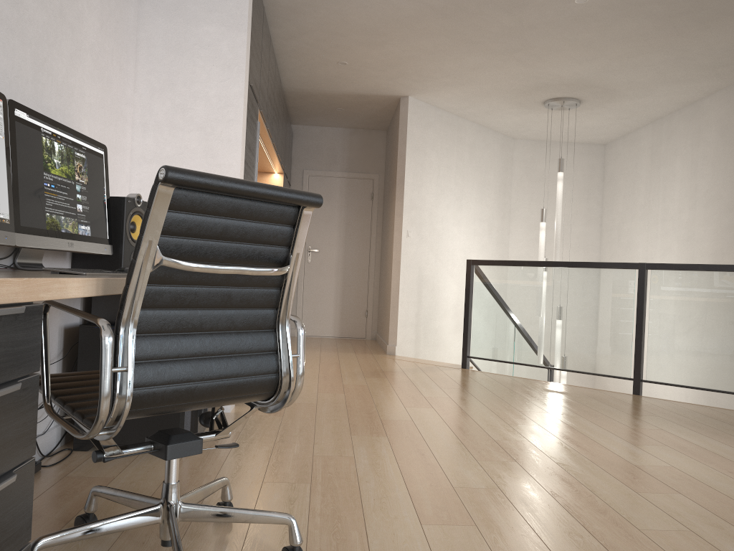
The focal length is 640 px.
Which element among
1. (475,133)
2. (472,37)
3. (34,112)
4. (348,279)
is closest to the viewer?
(34,112)

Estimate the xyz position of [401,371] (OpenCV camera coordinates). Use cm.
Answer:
(29, 82, 546)

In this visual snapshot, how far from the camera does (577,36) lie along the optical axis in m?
4.84

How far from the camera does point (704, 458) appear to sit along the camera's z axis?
9.94ft

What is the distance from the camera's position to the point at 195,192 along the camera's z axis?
4.65ft

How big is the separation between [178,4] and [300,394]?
8.01ft

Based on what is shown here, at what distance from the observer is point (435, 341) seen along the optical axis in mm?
7116

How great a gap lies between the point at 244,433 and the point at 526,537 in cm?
155

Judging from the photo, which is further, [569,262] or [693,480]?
[569,262]

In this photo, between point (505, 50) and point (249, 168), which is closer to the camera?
point (249, 168)

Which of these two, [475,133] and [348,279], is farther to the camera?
[348,279]

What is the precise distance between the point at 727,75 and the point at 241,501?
18.1ft

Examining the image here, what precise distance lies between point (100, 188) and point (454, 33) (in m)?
3.26

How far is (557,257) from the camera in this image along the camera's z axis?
6.40 metres

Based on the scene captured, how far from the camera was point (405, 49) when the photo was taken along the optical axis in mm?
5300

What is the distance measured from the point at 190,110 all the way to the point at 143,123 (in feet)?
0.87

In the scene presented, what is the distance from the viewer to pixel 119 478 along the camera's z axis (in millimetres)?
2339

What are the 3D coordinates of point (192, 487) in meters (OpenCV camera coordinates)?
(-0.63, 0.76, 2.28)

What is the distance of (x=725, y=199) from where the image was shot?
5.78 m

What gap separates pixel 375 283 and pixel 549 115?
291 centimetres

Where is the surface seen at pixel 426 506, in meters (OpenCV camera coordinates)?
(0.21, 0.80, 2.20)

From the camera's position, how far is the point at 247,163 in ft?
12.7

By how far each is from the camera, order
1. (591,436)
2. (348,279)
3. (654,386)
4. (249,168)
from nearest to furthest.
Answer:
(591,436), (249,168), (654,386), (348,279)
